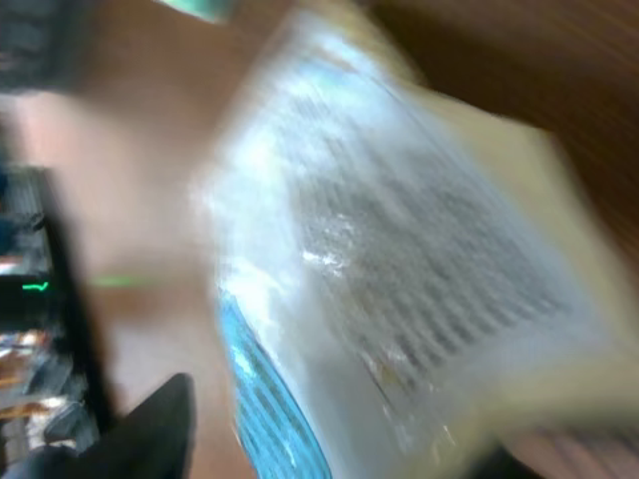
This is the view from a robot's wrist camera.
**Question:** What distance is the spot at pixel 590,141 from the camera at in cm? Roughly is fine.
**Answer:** 15 cm

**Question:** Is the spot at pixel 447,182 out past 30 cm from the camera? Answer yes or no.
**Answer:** no

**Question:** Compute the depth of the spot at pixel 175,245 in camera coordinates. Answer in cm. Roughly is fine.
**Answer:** 32 cm

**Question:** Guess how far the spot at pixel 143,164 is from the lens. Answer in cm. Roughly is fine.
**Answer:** 36 cm

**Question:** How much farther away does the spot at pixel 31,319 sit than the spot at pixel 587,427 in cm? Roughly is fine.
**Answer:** 28 cm

